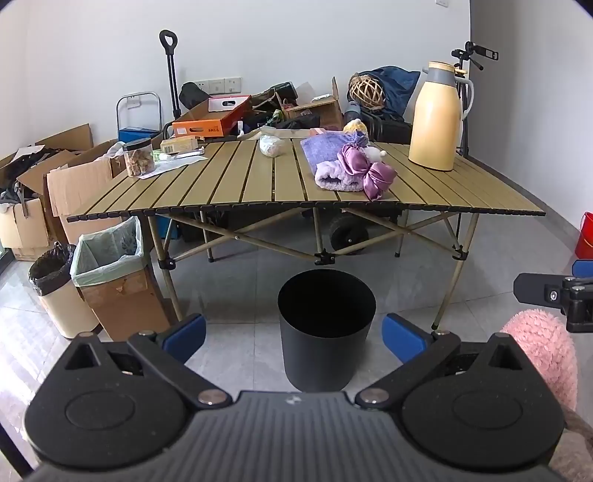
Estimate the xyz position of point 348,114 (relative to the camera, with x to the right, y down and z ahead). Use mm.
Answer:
(226, -568, 1066)

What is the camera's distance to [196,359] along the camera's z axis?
0.759m

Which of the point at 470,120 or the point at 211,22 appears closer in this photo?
the point at 211,22

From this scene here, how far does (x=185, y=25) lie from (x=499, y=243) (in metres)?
2.140

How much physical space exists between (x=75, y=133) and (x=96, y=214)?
1399mm

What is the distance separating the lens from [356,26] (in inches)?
44.23

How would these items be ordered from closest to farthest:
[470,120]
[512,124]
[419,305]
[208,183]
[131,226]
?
[208,183] → [131,226] → [419,305] → [512,124] → [470,120]

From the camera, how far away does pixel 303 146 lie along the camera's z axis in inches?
21.74

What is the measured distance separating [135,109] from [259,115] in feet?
2.865

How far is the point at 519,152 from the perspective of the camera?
1.868 meters

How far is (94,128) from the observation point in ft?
4.196

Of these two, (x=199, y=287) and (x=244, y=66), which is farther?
(x=244, y=66)

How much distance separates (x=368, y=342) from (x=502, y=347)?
811 mm

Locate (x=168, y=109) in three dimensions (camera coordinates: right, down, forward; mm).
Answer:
(-710, -780, 1302)

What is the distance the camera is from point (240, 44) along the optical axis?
1159mm

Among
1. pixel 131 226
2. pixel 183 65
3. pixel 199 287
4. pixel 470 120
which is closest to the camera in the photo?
pixel 131 226

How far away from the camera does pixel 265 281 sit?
1064 millimetres

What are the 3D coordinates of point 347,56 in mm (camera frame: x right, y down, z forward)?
(284, -1037, 1227)

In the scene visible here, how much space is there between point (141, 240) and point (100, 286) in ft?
0.557

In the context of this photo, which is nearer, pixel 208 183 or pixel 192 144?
pixel 208 183

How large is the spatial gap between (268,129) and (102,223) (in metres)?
0.780

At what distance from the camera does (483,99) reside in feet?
6.657

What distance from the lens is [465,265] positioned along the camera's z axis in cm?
113.0
